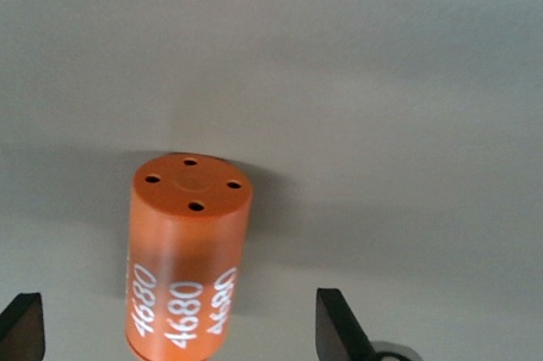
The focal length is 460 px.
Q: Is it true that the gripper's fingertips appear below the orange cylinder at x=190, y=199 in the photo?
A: yes
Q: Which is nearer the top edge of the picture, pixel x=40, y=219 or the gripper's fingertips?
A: pixel x=40, y=219
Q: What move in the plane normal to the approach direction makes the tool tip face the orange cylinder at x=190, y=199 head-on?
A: right 0.3 centimetres, up 3.6 centimetres
